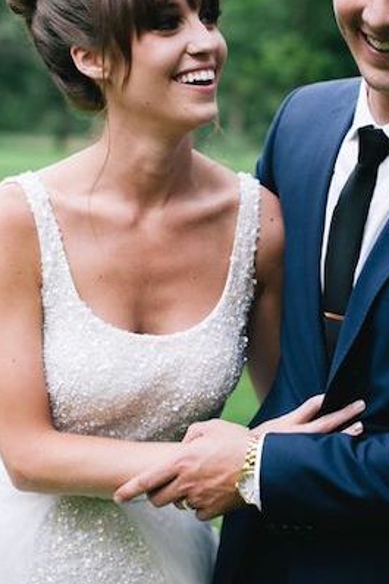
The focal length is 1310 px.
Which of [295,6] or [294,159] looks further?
[295,6]

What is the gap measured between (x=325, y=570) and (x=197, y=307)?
2.23ft

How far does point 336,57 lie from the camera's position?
35519 mm

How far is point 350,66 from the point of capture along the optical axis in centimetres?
3370

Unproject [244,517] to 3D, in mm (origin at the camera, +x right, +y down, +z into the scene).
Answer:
(114, 514, 2994)

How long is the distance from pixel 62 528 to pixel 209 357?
0.54m

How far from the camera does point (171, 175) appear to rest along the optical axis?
10.0ft

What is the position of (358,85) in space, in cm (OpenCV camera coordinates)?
(40, -50, 317)

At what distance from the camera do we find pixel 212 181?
3189mm

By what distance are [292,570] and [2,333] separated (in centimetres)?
81

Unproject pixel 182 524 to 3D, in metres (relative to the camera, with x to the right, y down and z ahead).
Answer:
(-0.03, 0.58, 3.28)

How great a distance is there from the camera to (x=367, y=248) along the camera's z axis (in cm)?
279

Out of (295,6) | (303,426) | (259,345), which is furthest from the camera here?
(295,6)

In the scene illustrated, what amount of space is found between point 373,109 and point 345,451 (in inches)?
30.5

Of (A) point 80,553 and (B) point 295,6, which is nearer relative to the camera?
(A) point 80,553

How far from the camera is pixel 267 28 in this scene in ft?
128

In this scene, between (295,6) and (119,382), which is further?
(295,6)

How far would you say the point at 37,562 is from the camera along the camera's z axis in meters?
3.10

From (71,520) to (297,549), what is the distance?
0.57 meters

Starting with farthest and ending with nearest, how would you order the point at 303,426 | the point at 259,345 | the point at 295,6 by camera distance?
the point at 295,6
the point at 259,345
the point at 303,426

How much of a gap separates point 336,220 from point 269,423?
1.52 feet

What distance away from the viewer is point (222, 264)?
311 centimetres

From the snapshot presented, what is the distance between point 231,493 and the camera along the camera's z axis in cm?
270
